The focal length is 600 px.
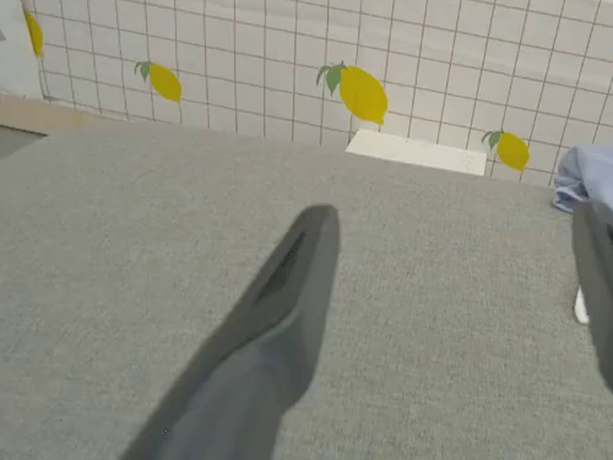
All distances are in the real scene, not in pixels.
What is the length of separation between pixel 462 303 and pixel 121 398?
0.539 ft

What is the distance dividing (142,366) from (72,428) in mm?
36

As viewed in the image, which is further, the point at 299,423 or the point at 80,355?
the point at 80,355

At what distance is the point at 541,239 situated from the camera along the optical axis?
1.204ft

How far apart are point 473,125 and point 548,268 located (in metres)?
0.636

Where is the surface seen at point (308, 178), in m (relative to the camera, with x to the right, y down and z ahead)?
(0.002, -0.038, 0.432)

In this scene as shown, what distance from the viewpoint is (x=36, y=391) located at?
0.278m

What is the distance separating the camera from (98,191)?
0.414 meters

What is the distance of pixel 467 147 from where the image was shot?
958 millimetres

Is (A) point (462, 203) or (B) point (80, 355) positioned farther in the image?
(A) point (462, 203)

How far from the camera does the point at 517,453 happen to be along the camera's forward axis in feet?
0.787

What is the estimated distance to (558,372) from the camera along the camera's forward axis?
0.271 metres

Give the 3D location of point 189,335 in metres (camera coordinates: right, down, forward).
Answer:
(-0.053, 0.048, 0.300)

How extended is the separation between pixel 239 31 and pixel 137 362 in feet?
2.570

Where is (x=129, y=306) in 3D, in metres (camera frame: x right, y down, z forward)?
(-0.084, 0.036, 0.318)

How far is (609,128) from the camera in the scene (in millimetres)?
858

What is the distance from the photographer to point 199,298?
320 mm

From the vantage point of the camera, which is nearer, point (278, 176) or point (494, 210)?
point (494, 210)

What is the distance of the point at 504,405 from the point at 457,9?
2.375ft

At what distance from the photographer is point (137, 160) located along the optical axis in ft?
1.500

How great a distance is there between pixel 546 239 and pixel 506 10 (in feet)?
1.886

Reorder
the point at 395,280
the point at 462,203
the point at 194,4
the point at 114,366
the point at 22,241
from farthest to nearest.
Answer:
the point at 194,4 > the point at 462,203 > the point at 22,241 > the point at 395,280 > the point at 114,366

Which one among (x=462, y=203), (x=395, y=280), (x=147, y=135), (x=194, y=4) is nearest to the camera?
(x=395, y=280)
